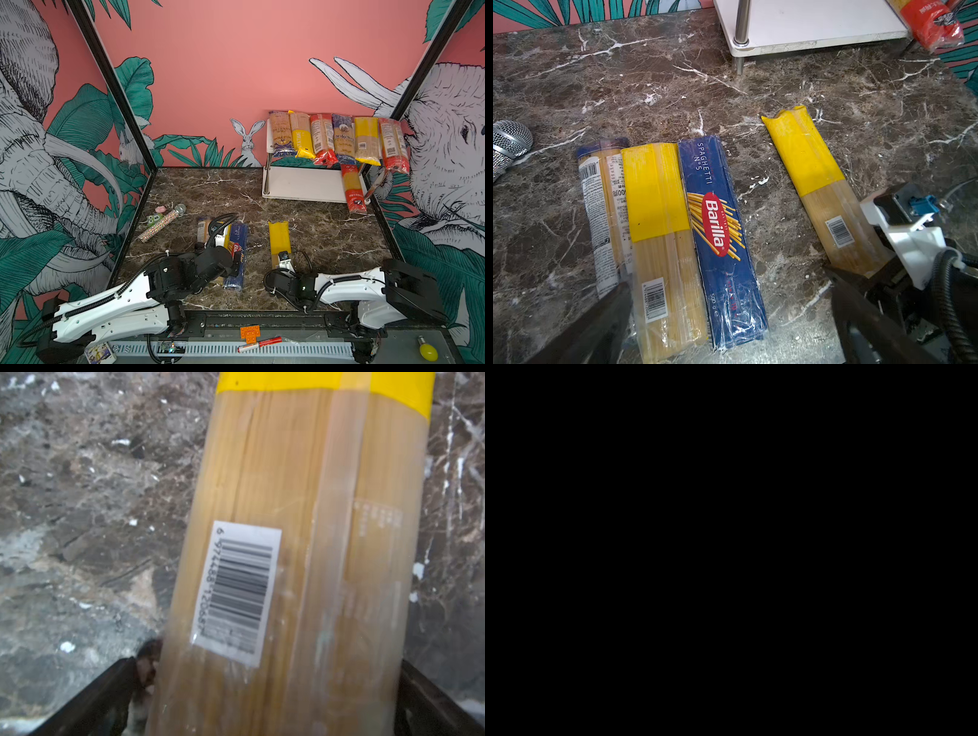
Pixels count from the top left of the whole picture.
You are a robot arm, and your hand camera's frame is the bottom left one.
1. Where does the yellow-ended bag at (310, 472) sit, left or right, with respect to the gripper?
right
